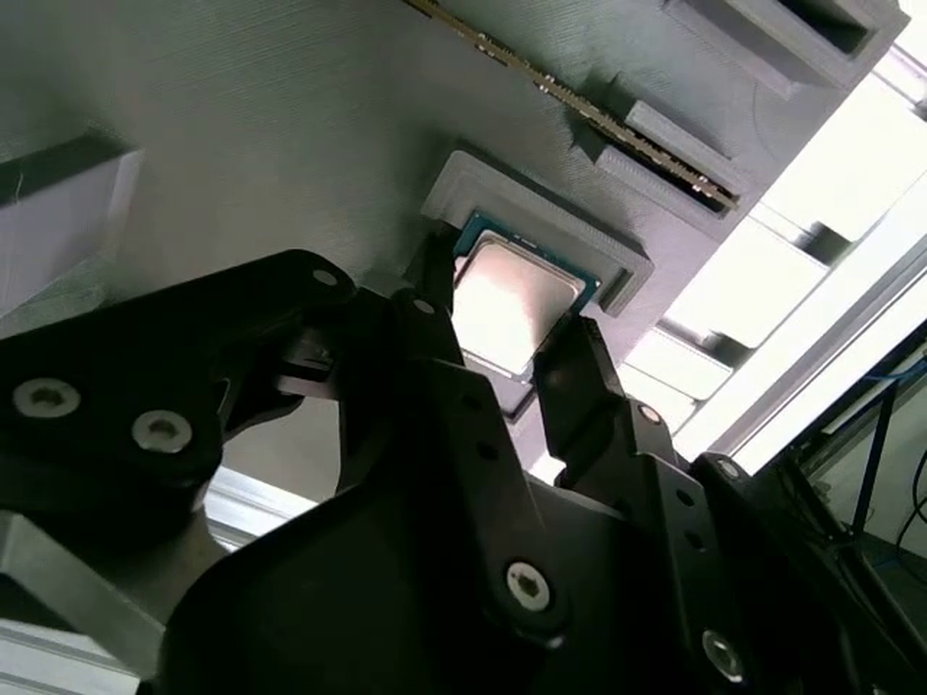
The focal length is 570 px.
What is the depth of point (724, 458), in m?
0.12
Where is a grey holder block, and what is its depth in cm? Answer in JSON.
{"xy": [468, 187], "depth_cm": 13.5}
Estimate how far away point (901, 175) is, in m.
0.15
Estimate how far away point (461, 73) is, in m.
0.13
